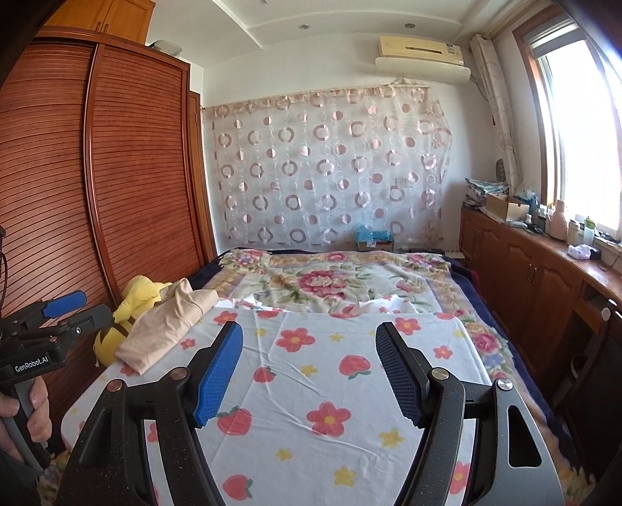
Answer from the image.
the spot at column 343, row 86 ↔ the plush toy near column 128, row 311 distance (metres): 2.209
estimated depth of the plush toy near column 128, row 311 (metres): 0.574
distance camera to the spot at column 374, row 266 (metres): 1.353
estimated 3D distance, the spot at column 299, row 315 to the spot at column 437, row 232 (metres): 1.940
